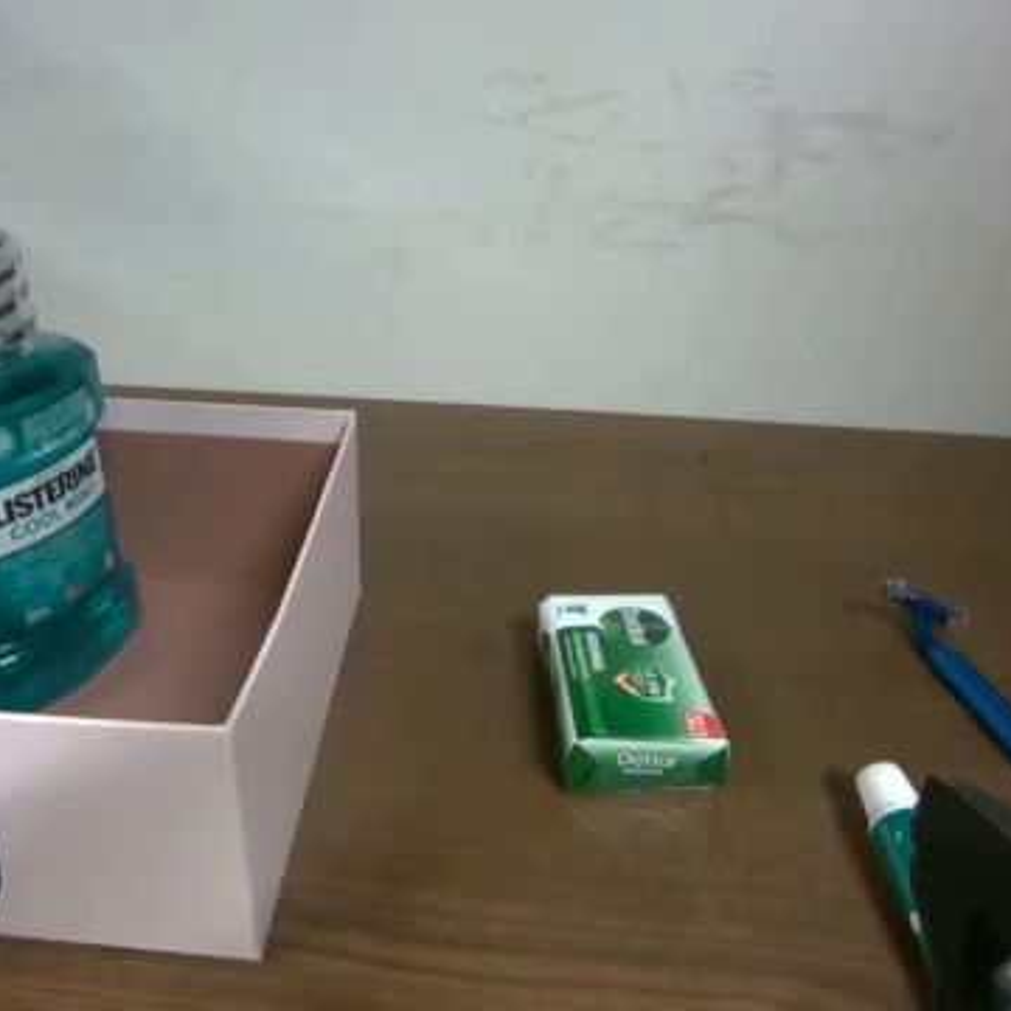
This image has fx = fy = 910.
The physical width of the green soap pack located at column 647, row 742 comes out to 5.3 centimetres.
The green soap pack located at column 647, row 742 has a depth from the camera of 31.1 centimetres.
